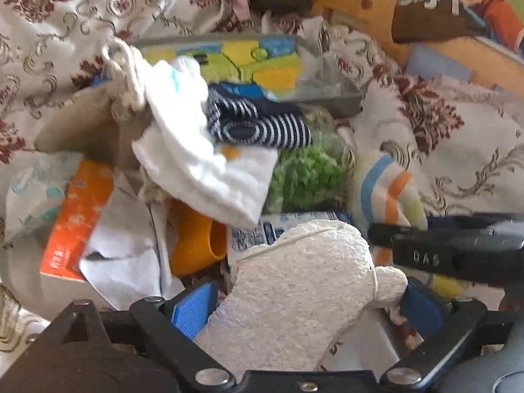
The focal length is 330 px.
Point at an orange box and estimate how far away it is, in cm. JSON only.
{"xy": [90, 189], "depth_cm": 21.0}
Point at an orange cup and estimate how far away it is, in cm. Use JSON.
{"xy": [201, 245], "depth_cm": 21.1}
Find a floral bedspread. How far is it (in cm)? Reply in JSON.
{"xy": [449, 150], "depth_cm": 40.2}
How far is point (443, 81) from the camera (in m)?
0.509
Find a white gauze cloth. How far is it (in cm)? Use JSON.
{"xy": [303, 288], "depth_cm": 12.2}
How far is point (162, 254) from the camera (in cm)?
19.8
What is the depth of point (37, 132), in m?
0.296
